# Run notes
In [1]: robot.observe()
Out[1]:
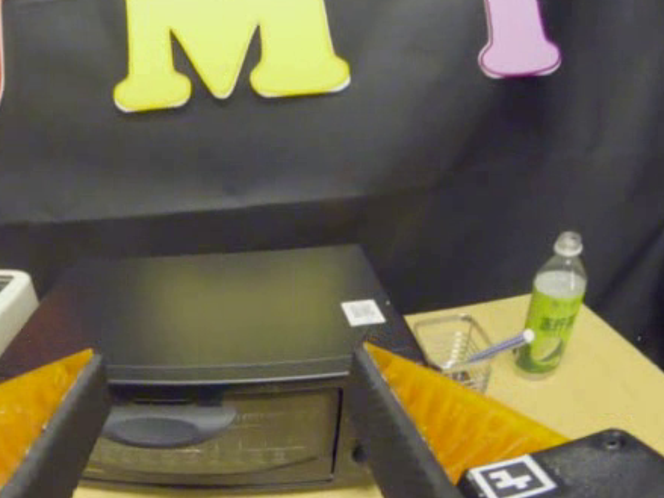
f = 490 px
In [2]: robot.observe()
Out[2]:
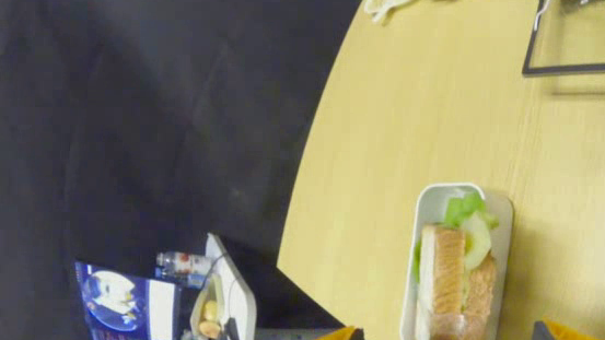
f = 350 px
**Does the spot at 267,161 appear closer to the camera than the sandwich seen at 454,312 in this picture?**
no

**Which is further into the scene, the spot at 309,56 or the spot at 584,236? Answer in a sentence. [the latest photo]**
Comparing how far the spot at 309,56 and the spot at 584,236 are from the camera, the farther is the spot at 309,56.

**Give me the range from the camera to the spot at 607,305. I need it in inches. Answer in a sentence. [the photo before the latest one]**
The distance between the lens and the spot at 607,305 is 36.9 inches.

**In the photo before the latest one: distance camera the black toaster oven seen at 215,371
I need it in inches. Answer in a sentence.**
The black toaster oven seen at 215,371 appears at a camera distance of 12.8 inches.

